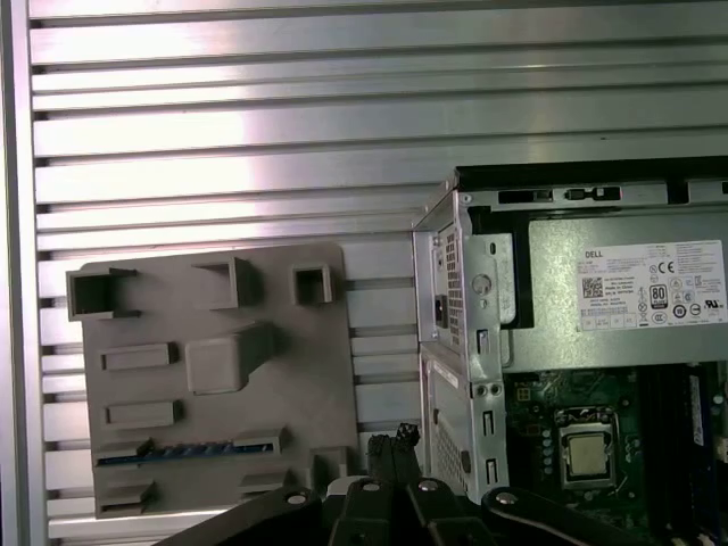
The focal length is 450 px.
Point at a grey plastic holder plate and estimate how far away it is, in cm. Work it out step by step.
Position in the image: (291, 412)
Endpoints: (87, 391), (350, 367)
Size in pixels = √((350 − 87)² + (391 − 367)²) = 264 px
Actual size ≈ 21.6 cm
Distance = focal length × actual size / size in pixels = 450 × 21.6 / 264 = 36.8 cm
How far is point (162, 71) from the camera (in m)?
0.383
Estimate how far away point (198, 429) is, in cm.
36.6
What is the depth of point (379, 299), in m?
0.380
